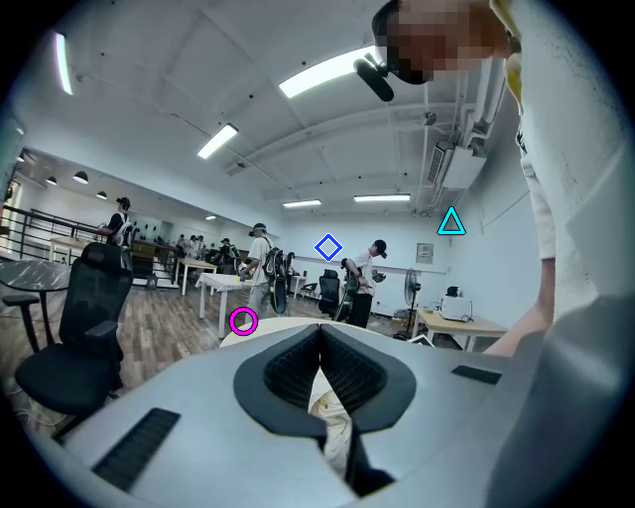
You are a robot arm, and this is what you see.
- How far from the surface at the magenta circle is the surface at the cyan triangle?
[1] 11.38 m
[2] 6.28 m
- 2
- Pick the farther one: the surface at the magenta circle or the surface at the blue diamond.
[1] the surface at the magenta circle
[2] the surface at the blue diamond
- 2
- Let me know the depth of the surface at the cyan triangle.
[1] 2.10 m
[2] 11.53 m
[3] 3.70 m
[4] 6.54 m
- 3
